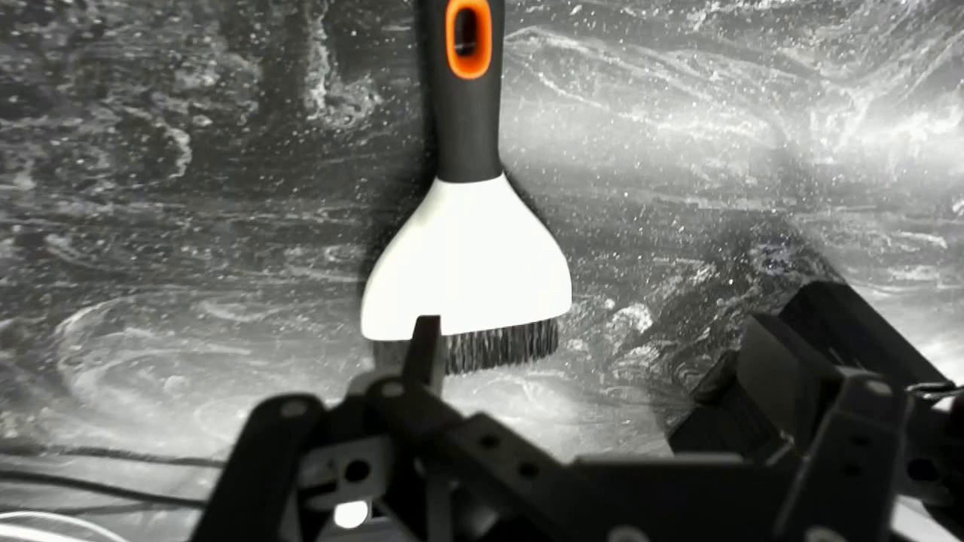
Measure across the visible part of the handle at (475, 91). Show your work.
Physical size ≈ 3.5 cm
Opposite edges: (430, 91), (500, 91)
Size in the image = 500 - 430 = 70 px
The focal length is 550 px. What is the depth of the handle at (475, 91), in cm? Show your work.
Depth = focal length * physical size / size in the image = 550 * 3.5 / 70 = 27.5 cm
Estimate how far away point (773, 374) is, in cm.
14.2
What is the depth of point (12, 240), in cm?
29.2
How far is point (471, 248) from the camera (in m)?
0.331
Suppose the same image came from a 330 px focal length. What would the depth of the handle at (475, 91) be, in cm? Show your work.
Depth = focal length * physical size / size in the image = 330 * 3.5 / 70 = 16.5 cm
